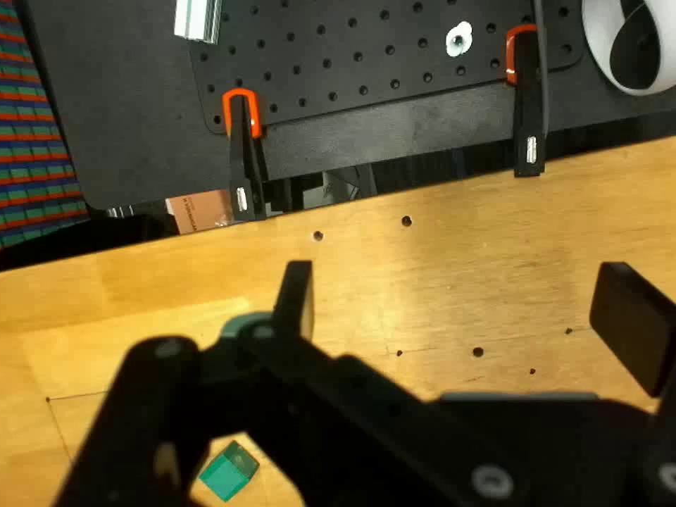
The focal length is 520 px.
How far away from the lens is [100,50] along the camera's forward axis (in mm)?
519

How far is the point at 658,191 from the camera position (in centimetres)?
41.1

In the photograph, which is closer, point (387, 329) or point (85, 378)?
point (387, 329)

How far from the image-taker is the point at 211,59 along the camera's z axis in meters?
0.49

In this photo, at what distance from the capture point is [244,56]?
0.48 meters

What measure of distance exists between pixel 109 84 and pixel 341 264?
0.959 feet

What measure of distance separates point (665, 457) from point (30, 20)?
25.88 inches

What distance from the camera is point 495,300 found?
0.45 metres

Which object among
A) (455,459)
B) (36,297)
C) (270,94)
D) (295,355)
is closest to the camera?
(455,459)

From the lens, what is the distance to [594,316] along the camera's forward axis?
15.9 centimetres

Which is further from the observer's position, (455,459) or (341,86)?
(341,86)

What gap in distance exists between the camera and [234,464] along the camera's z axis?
53.0 centimetres

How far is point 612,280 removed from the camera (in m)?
0.15

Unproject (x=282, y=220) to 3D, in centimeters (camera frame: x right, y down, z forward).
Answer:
(-5.1, -3.1, 48.6)

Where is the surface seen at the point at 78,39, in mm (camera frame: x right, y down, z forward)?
(-255, -211, 523)

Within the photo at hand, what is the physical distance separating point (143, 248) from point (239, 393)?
453mm

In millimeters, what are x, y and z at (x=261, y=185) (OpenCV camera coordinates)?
(-72, -64, 491)

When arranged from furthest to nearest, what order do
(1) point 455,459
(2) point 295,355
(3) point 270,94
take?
(3) point 270,94, (2) point 295,355, (1) point 455,459

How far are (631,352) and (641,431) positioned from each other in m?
0.07

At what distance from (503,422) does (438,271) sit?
0.38 m

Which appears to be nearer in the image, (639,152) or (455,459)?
(455,459)

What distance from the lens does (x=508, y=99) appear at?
0.44 m

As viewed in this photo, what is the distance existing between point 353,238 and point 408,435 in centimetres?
40.1
